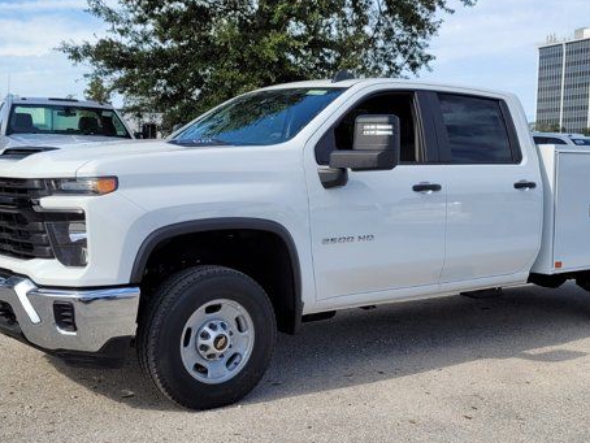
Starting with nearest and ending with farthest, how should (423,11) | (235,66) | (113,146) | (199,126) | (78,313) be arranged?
(78,313) < (113,146) < (199,126) < (235,66) < (423,11)

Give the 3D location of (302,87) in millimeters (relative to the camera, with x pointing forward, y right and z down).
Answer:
(5767, 54, -985)

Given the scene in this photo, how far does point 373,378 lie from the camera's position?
5.28 metres

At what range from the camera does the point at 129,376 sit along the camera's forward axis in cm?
526

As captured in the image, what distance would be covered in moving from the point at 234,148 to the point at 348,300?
130 centimetres

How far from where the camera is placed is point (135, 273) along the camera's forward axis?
14.0 ft

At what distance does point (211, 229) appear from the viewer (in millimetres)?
4468

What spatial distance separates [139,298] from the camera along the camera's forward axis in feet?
14.2

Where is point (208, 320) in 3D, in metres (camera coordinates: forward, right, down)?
(4.54, -0.50, 0.57)

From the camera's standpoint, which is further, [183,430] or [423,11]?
[423,11]

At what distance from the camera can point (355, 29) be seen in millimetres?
14918

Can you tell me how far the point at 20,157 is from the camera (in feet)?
15.8

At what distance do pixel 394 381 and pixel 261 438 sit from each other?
1370mm

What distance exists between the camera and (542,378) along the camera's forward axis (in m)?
5.33

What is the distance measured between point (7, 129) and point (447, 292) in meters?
7.45

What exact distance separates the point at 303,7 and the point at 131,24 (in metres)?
3.29

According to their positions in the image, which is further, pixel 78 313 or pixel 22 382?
pixel 22 382

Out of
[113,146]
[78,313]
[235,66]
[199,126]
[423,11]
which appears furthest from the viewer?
[423,11]

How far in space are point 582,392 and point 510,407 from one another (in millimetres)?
645

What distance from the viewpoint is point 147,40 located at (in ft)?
46.6

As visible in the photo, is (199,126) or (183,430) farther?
(199,126)

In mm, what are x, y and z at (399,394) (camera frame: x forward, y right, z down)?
(4939, 666, 1101)

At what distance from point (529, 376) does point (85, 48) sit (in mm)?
11282
